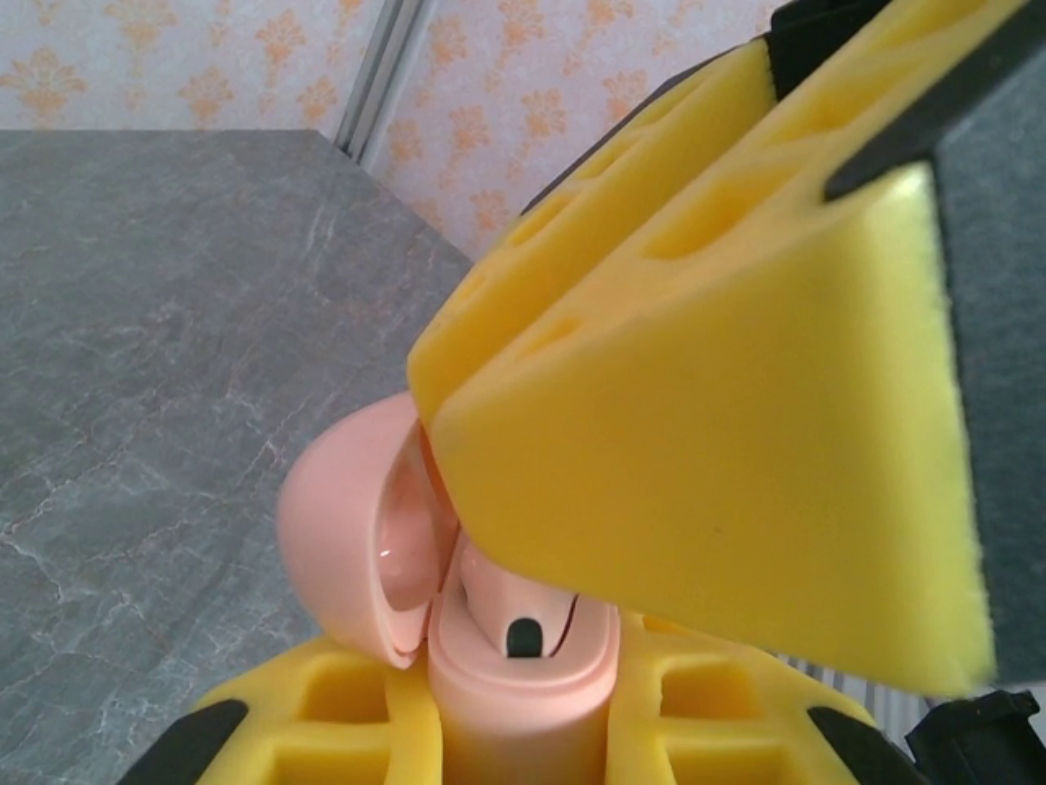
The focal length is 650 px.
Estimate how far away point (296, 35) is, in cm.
64.2
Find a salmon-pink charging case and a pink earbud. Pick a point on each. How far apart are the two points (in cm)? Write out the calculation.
Salmon-pink charging case: at (520, 695), depth ≈ 5.9 cm
Pink earbud: at (527, 619), depth ≈ 6.3 cm
Offset across the image ≈ 0.6 cm
Depth offset = 6.3 − 5.9 = 0.4 cm
Distance = √(offset across the image² + depth offset²) = √(0.6² + 0.4²) = 0.7 cm
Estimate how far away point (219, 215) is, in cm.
54.5
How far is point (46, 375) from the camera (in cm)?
35.9
